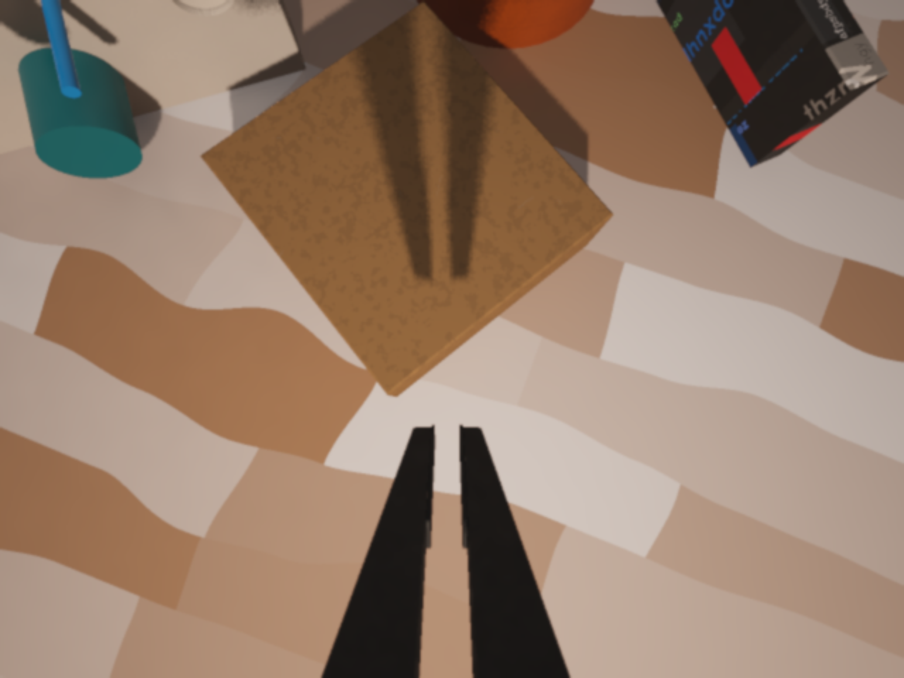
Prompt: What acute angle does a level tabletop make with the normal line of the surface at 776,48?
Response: 0°

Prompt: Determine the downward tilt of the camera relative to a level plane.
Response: 82°

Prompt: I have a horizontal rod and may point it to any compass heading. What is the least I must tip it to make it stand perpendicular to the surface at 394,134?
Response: 90°

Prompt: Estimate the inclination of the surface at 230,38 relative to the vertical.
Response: 0°

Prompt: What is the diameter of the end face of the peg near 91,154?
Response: 3 cm

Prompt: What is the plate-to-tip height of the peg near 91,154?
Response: 3 cm

